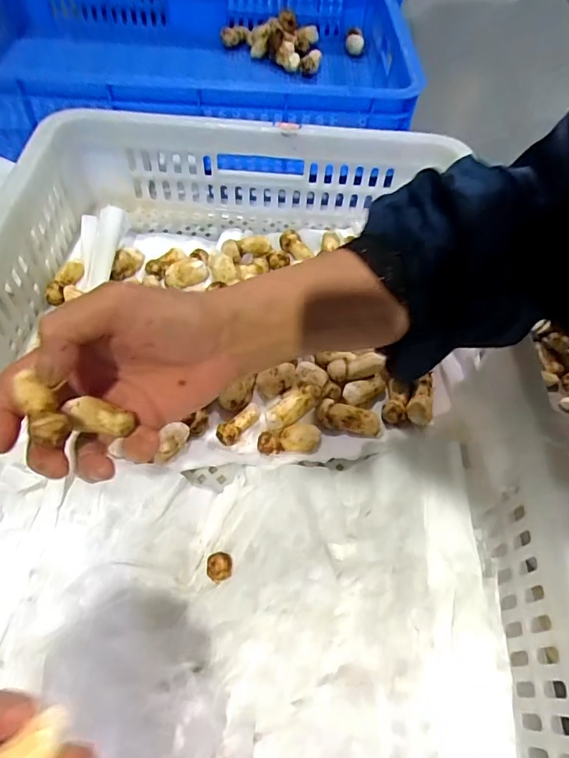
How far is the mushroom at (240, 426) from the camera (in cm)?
38.0
